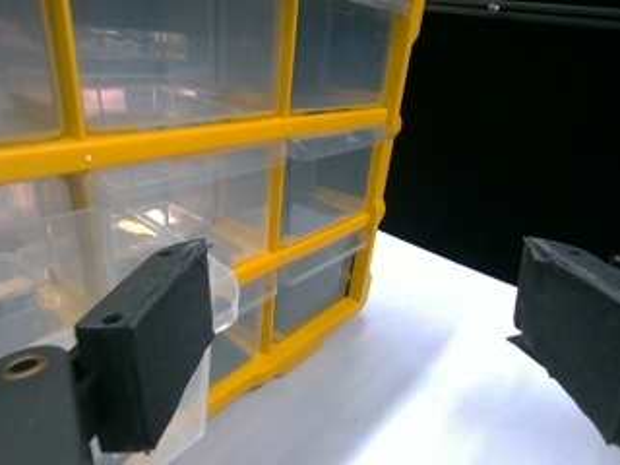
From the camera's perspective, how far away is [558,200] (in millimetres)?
1002

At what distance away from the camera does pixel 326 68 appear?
0.936ft

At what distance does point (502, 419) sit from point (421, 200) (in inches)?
37.80

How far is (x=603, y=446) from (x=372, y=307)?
234mm

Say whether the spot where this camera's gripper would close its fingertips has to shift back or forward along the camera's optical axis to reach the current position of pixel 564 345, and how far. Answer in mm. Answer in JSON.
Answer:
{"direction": "back", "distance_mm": 29}

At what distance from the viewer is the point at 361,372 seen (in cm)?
37.0

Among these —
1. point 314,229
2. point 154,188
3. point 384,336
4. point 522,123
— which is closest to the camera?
point 154,188

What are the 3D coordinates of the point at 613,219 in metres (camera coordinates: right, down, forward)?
(0.707, -0.029, 0.937)

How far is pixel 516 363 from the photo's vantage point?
40.1 cm

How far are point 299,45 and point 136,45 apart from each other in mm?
104

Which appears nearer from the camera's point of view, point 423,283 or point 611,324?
point 611,324

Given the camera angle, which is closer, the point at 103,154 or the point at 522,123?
the point at 103,154

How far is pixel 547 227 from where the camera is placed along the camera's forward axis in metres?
1.033

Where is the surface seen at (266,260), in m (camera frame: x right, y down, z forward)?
(-0.030, 0.020, 0.298)

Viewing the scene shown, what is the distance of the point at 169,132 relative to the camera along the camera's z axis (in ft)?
0.675

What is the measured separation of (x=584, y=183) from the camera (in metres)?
0.959

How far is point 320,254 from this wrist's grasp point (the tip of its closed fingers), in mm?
233

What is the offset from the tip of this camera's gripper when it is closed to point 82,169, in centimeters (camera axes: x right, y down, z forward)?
(-10.9, -3.3, 6.4)

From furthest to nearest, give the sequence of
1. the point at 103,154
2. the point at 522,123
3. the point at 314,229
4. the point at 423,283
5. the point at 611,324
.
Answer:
1. the point at 522,123
2. the point at 423,283
3. the point at 314,229
4. the point at 103,154
5. the point at 611,324

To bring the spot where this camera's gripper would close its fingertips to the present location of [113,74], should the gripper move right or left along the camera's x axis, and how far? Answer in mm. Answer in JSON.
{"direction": "left", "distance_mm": 99}

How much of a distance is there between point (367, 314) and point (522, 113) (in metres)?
0.825

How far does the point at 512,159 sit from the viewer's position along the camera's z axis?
3.452ft

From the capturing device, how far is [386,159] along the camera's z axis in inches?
14.68

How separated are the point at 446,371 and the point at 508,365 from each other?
68 mm

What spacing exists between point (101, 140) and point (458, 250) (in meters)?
1.153

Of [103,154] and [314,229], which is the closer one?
[103,154]

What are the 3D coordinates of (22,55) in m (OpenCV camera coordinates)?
(-0.105, -0.065, 0.158)
